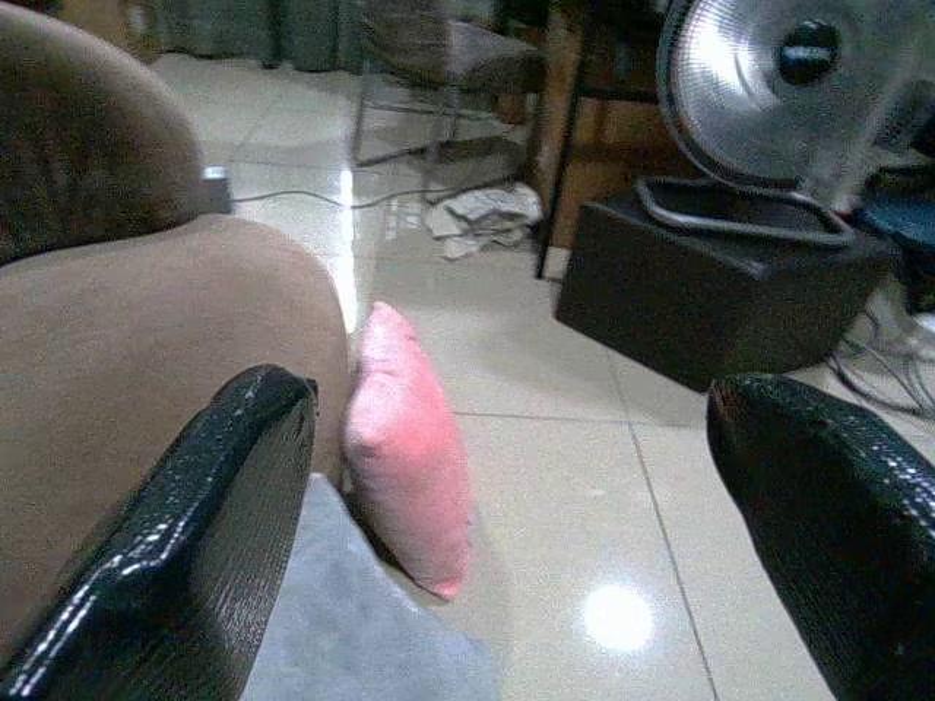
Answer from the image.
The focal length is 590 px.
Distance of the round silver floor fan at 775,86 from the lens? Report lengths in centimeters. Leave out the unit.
99.6
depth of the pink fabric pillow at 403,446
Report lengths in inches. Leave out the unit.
25.9
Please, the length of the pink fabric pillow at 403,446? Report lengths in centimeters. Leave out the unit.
40.1
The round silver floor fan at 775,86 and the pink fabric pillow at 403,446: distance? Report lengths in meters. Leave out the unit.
0.873
